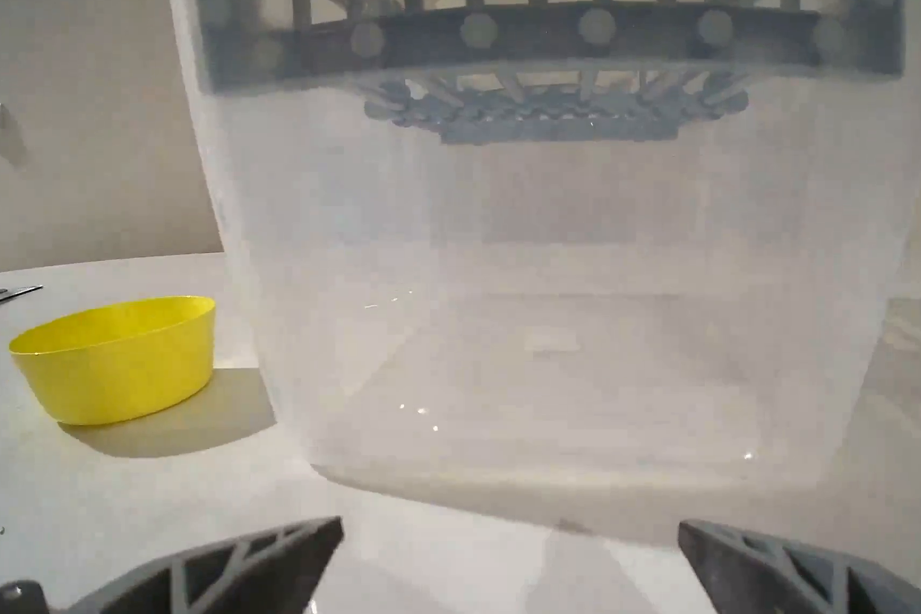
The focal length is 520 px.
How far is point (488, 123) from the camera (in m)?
0.15
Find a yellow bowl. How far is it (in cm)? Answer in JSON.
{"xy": [130, 358], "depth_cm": 24.3}
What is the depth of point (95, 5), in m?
0.95
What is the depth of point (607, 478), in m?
0.21
